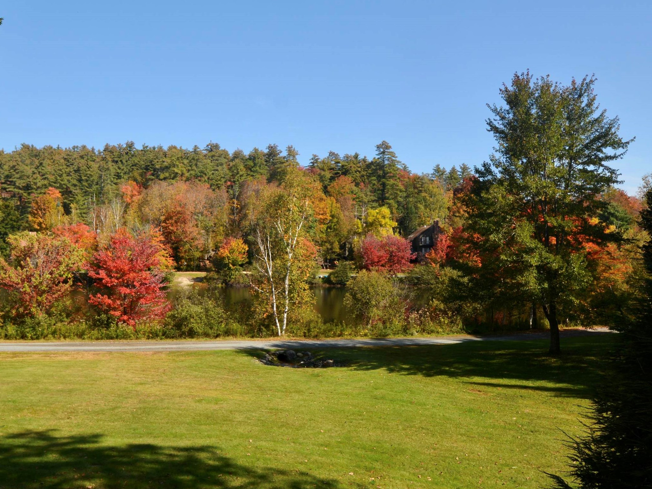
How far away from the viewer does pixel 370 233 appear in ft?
196

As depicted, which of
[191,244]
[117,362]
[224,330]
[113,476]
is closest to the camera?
[113,476]

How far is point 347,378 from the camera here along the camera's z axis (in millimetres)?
15914

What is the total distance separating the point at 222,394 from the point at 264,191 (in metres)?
23.1

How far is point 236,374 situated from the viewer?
16284 millimetres

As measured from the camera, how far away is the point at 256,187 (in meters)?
71.4

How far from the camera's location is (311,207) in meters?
29.7

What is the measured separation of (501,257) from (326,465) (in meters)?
12.2

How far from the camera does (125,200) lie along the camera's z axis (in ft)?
250

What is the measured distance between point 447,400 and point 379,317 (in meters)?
15.3

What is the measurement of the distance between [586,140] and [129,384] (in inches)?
779

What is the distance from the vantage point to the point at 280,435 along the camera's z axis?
937 cm

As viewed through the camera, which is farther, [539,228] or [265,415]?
[539,228]

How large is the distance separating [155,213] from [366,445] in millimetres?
56262

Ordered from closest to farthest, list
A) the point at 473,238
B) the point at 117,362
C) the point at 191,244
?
1. the point at 117,362
2. the point at 473,238
3. the point at 191,244

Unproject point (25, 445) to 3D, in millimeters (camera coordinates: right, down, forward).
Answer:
(-5097, 3395, 7625)

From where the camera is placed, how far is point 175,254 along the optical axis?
60.8m

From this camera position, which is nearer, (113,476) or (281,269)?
(113,476)

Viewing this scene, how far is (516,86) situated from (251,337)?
18199mm

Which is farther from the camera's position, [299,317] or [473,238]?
[299,317]

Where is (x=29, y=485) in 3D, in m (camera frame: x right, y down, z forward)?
(-3.96, 3.22, 6.04)

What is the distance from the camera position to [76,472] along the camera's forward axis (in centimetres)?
657

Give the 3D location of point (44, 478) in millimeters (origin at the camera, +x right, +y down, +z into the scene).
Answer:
(-3918, 3254, 6293)
